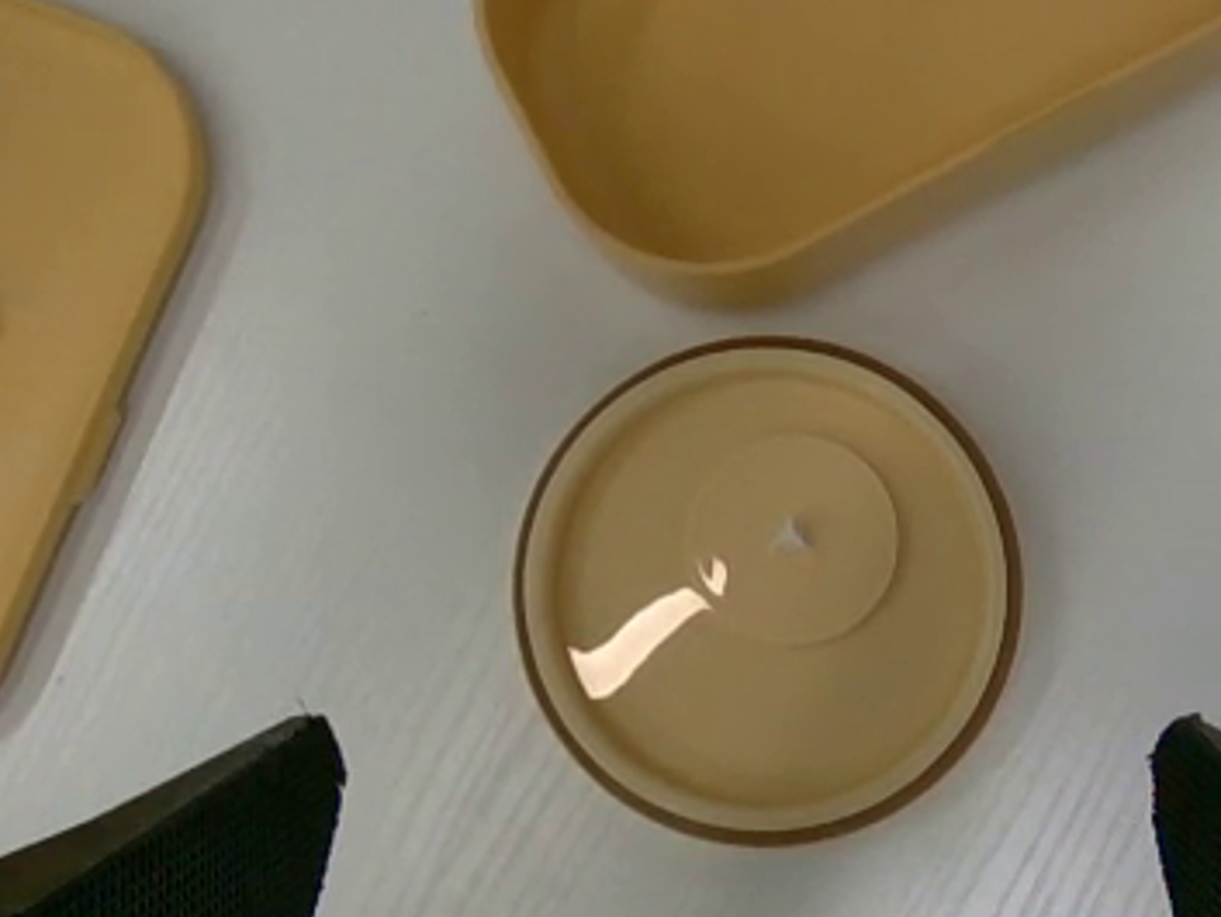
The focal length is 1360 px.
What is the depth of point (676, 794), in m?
0.292
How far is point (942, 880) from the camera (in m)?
0.300
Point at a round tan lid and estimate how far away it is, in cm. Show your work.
Pixel: (766, 548)
Edges: (767, 340), (767, 842)
Size in the image = 842 - 340 = 502 px
Actual size ≈ 10.9 cm
Depth = focal length × actual size / size in the image = 1360 × 10.9 / 502 = 29.5 cm
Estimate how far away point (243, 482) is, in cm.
31.5
